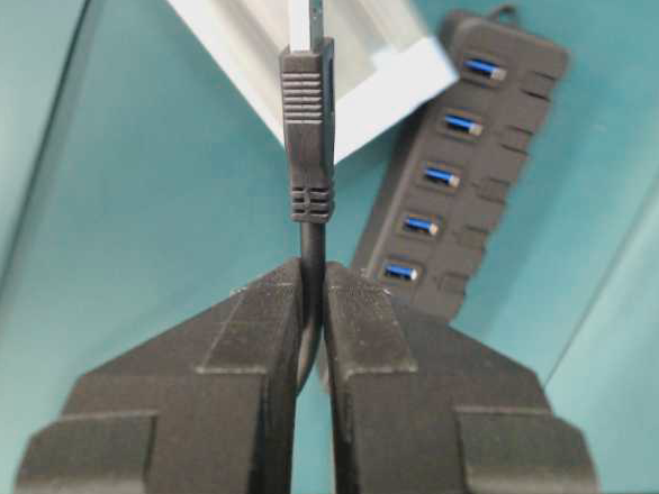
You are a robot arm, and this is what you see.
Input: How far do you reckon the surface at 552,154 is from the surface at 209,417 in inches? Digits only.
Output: 9.5
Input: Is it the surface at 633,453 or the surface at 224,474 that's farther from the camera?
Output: surface at 633,453
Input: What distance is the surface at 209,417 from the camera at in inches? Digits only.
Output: 3.3
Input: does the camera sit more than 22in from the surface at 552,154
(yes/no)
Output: No
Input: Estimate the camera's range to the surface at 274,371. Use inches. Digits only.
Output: 4.0
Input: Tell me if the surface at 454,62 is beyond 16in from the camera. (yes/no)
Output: No
